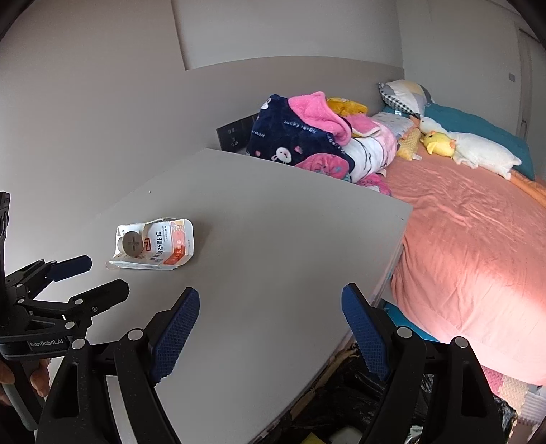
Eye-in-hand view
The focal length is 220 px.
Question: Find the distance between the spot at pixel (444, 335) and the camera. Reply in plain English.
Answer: Looks like 57.3cm.

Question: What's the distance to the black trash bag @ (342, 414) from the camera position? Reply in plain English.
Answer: The black trash bag @ (342, 414) sits about 22.6cm away.

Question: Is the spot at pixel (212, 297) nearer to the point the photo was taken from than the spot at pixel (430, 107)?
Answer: yes

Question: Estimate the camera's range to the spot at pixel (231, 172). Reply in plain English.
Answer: 39.4cm, roughly.

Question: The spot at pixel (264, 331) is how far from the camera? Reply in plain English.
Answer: The camera is 16.5cm from the spot at pixel (264, 331).

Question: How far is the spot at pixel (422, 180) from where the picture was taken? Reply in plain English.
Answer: Looks like 76.8cm.

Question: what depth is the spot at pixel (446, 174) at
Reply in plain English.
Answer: 80.1cm.

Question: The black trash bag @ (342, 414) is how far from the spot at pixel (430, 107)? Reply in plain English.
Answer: It comes to 186.9cm.

